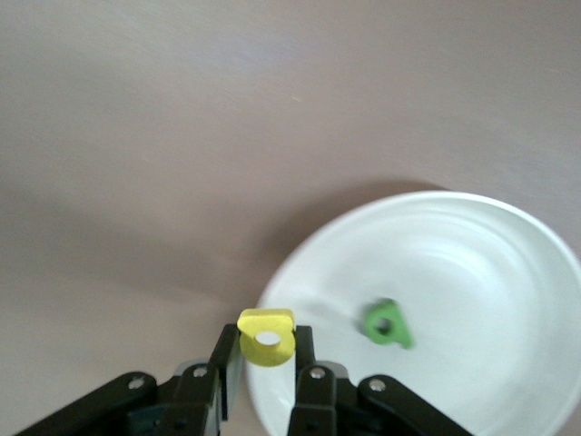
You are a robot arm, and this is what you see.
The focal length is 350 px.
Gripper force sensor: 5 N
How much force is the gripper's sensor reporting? The gripper force sensor reports 5 N.
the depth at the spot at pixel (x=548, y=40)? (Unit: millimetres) 187
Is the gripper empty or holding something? Holding something
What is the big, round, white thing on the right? It is a white plate.
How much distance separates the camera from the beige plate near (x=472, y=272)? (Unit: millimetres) 211
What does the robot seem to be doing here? It seems to be moving small colored pieces onto or off a white plate.
